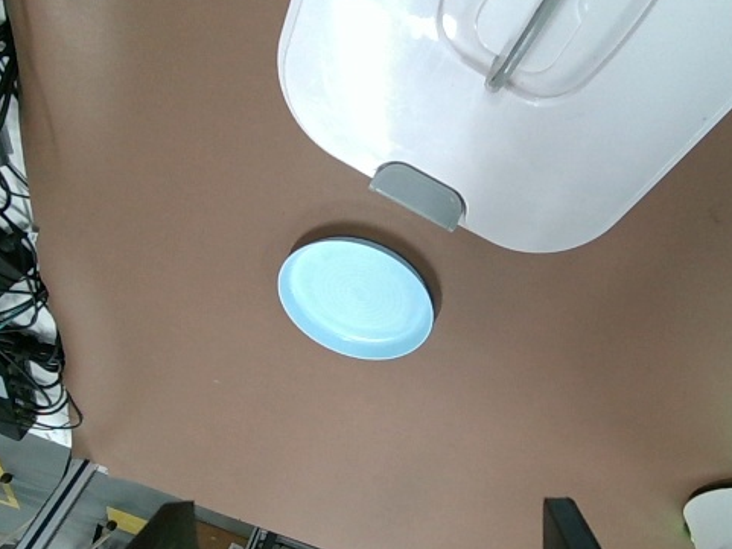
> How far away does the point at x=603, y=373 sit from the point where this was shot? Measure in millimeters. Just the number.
678
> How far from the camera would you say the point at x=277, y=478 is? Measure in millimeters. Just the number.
1081
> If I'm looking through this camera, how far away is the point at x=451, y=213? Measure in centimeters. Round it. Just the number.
40
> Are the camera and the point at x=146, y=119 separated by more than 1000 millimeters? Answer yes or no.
no
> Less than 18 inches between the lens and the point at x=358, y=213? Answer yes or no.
no
